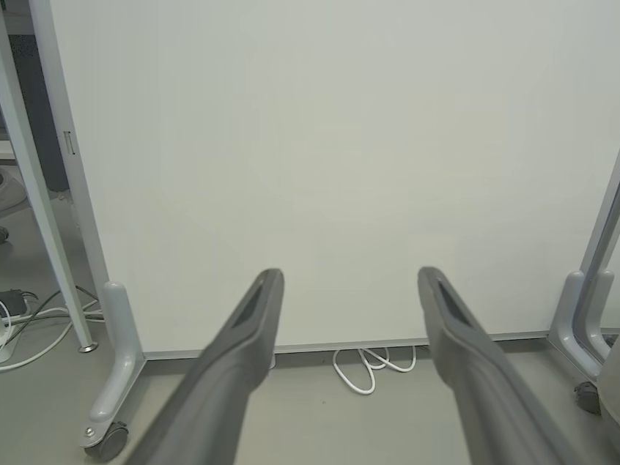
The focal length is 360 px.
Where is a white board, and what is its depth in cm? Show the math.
Location: (340, 141)
Endpoints: (86, 175), (608, 175)
Apparent span = 608 - 86 = 522 px
True span: about 96.4 cm
Depth = focal length * true span / apparent span = 360 * 96.4 / 522 = 66.5 cm
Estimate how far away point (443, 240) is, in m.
0.73
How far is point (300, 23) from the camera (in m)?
0.54
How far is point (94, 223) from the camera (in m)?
0.62
